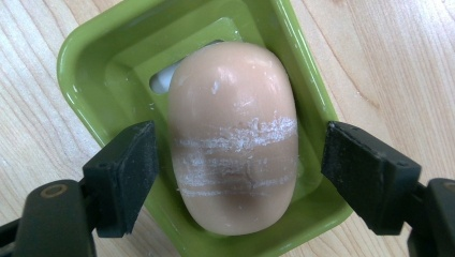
I'm curious how long the soap bar is.
A. 4.4 inches B. 3.0 inches C. 2.0 inches D. 6.5 inches
Answer: B.
Measure the width of the soap bar from the image.
A. 1.9 inches B. 8.9 inches C. 5.3 inches D. 3.2 inches
Answer: A.
